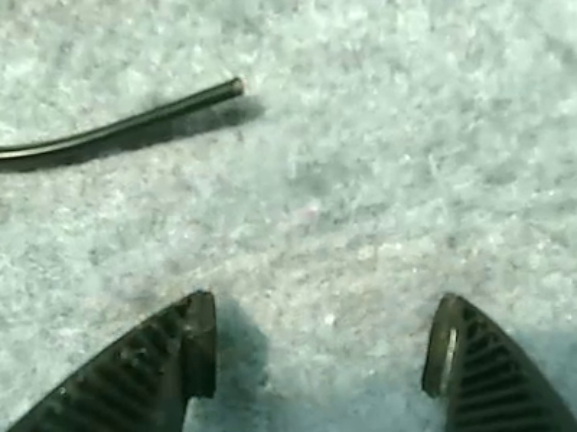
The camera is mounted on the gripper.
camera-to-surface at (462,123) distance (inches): 5.1
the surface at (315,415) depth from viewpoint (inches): 5.5
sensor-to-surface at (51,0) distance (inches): 5.3
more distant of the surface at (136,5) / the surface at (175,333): surface at (136,5)
